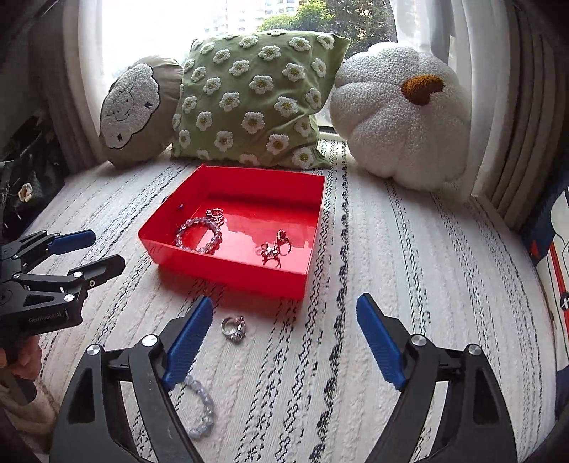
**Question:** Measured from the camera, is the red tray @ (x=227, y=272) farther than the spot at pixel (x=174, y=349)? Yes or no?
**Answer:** yes

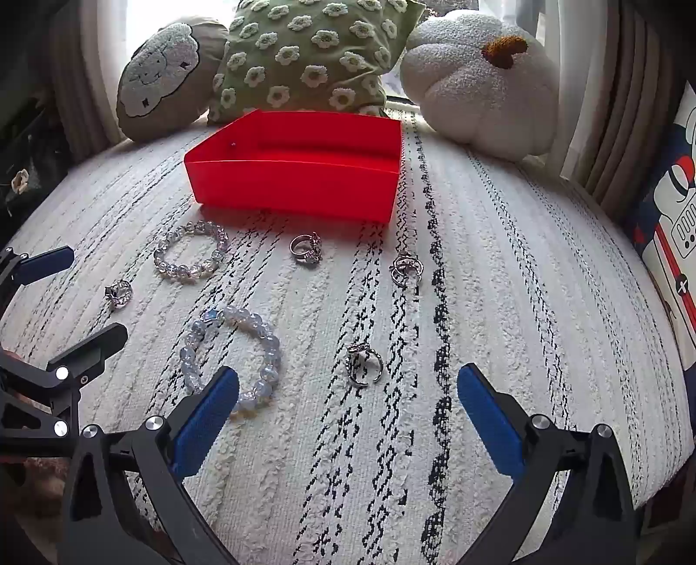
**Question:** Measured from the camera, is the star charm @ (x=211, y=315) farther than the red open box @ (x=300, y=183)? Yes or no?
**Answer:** no

